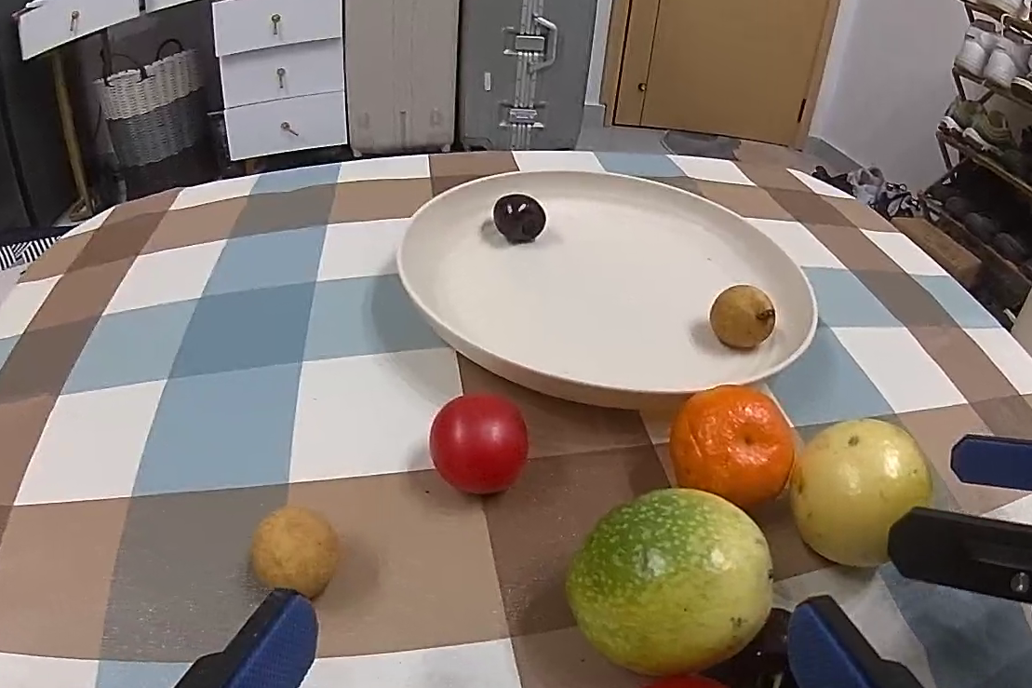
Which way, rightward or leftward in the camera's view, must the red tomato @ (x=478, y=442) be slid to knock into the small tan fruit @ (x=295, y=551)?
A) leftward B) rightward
A)
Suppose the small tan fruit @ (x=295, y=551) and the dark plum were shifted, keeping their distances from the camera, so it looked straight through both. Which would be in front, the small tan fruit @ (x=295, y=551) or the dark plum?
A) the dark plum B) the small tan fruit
B)
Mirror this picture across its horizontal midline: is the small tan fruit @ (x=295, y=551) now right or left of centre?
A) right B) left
B)
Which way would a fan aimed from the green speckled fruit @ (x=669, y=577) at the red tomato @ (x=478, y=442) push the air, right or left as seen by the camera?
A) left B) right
A)
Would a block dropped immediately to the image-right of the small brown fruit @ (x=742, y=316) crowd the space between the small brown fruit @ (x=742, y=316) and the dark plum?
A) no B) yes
A)
